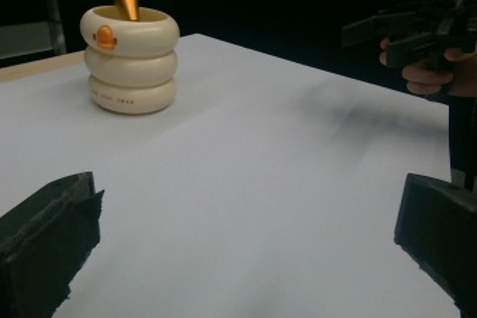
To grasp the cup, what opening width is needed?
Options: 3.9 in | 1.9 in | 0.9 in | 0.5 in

3.9 in

